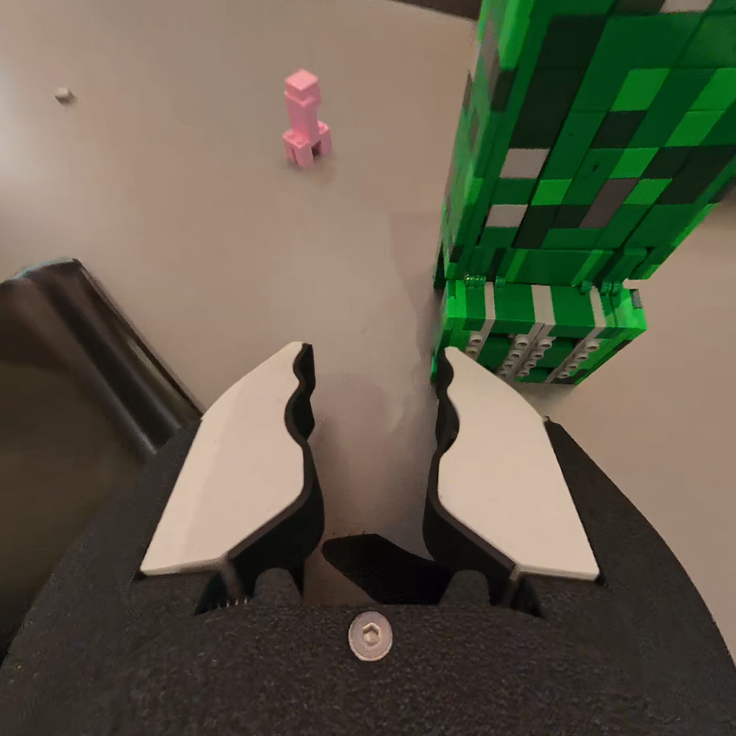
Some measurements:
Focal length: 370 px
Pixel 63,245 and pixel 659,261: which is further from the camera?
pixel 63,245
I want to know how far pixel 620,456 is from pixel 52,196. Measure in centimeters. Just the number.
32.8
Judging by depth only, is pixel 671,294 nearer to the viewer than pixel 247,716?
no
